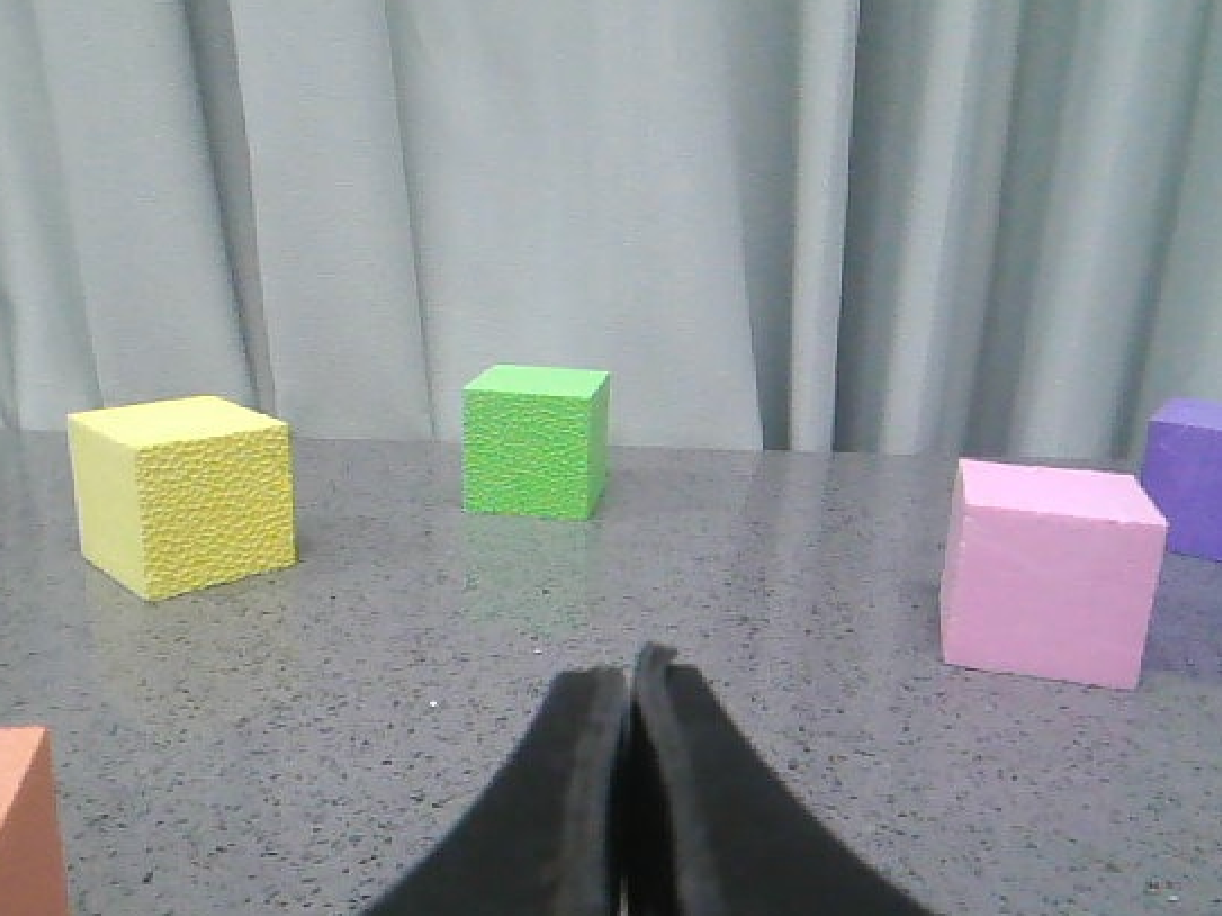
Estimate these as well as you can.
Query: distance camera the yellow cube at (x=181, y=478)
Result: 16.1 inches.
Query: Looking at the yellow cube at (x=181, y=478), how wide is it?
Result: 3.3 inches.
